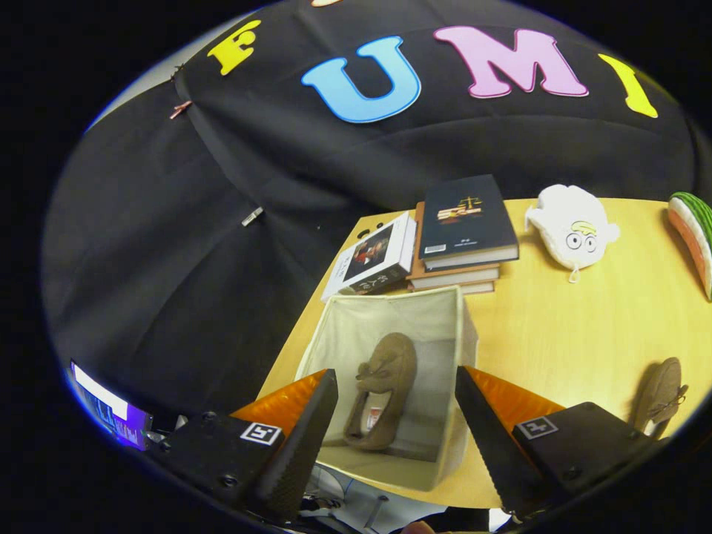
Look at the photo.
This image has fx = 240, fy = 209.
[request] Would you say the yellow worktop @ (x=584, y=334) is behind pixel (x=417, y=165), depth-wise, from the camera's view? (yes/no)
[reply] no
